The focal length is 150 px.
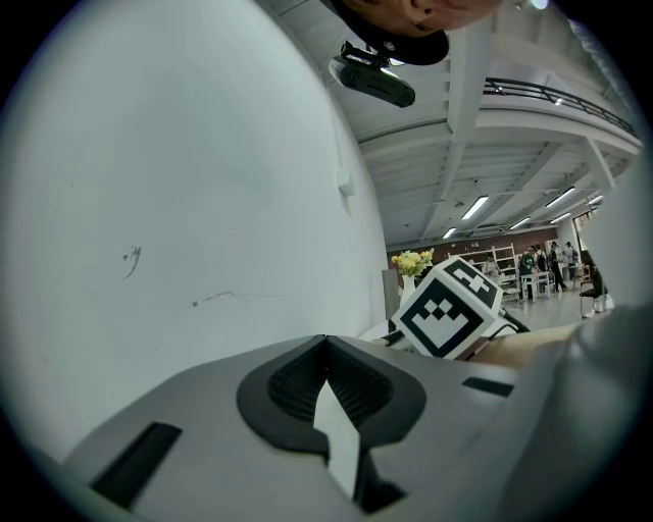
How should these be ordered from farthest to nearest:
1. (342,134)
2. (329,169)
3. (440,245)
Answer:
(440,245)
(342,134)
(329,169)

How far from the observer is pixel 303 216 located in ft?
1.03

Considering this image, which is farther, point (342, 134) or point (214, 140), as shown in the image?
point (342, 134)

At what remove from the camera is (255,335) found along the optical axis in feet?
0.58

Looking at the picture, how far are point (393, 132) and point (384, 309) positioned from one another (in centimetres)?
200.4

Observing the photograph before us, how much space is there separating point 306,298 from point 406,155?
2482mm

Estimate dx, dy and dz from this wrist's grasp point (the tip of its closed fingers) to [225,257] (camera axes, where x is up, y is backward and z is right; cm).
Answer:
(5.7, -4.6, -12.1)

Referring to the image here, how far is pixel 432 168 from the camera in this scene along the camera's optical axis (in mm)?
2000

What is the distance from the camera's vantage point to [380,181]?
8.019 ft

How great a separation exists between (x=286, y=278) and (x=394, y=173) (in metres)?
2.73

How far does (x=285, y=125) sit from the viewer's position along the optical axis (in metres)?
0.28

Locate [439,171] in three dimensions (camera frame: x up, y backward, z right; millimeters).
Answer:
(1519, -2055, 1931)

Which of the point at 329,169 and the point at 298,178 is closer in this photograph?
the point at 298,178

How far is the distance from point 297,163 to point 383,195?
3036 mm

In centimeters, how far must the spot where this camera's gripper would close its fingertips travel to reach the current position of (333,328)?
30.1

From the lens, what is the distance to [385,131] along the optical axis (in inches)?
55.34

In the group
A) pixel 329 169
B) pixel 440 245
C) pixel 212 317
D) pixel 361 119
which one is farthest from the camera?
pixel 440 245

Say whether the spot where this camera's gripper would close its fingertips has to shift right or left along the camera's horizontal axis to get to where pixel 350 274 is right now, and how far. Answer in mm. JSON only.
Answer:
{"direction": "right", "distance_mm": 81}

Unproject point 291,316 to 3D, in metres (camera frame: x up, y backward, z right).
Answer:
(-0.095, -0.247, -0.059)

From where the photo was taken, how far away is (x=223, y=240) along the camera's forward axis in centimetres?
15.5

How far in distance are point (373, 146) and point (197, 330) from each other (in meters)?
2.13

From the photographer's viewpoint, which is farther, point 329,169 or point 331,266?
point 329,169

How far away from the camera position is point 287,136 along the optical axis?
0.28 metres

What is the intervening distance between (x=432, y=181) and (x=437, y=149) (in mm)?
881

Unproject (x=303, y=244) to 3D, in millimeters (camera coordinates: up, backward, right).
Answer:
(33, -305, -45)

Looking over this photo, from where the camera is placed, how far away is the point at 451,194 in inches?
104.59

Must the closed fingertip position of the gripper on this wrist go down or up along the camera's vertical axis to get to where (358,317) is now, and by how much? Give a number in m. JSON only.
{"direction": "down", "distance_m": 0.182}
